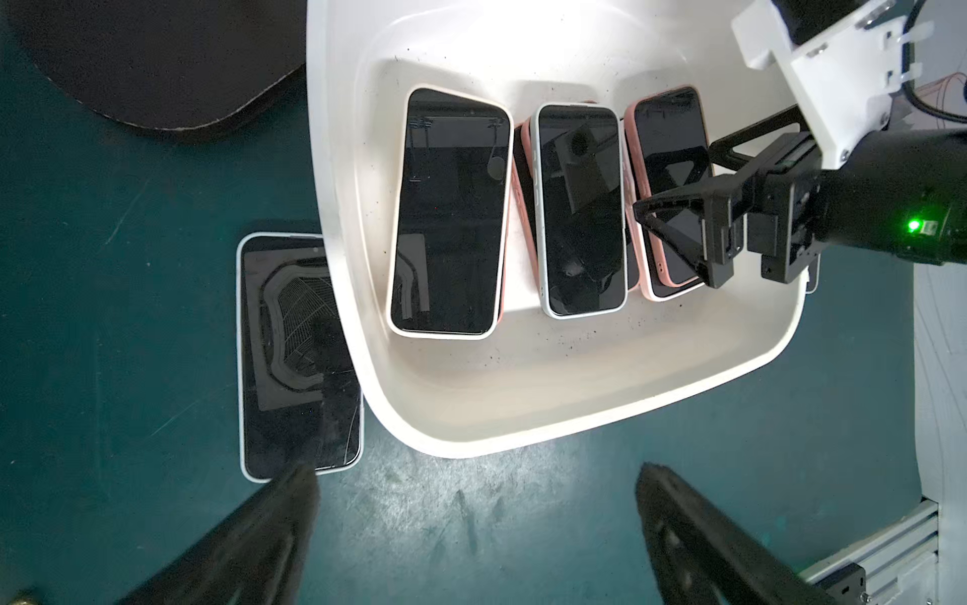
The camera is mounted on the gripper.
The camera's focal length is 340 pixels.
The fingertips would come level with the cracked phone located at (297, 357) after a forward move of 11.9 centimetres.
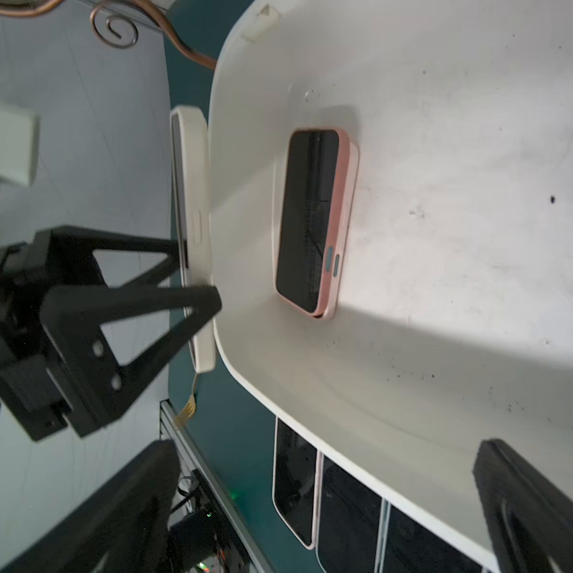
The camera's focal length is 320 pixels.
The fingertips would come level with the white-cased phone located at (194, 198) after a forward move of 12.7 centimetres.
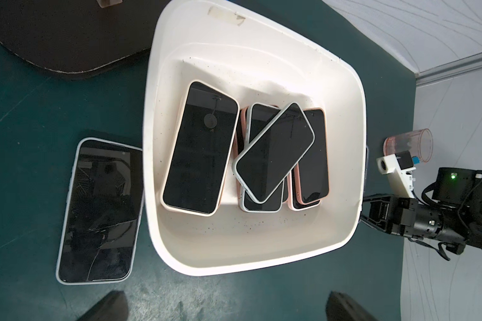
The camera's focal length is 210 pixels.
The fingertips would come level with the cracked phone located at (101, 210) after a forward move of 14.0 centimetres.
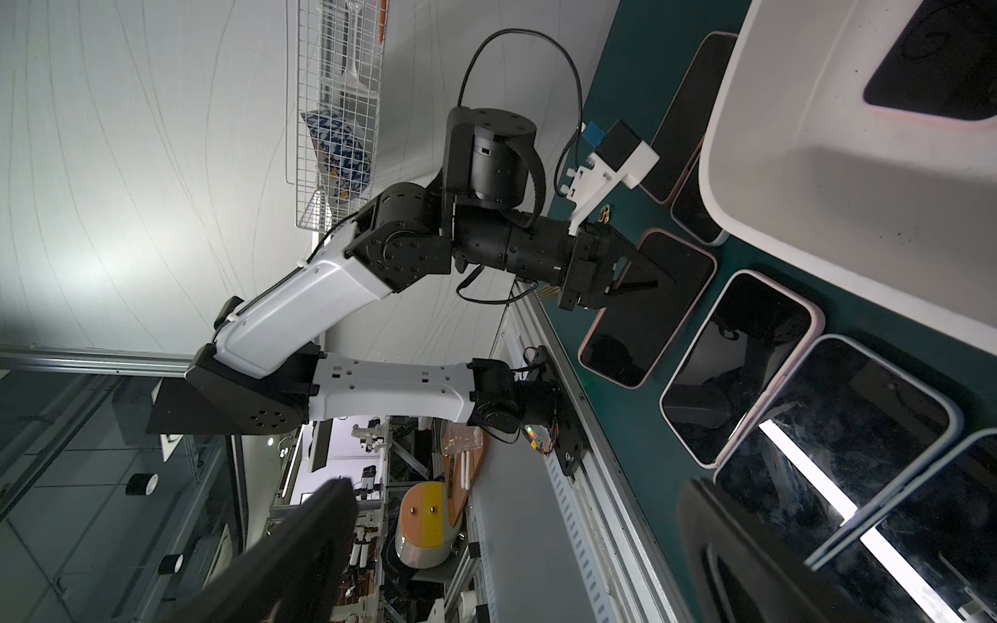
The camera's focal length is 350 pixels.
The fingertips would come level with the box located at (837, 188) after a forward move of 18.2 centimetres.
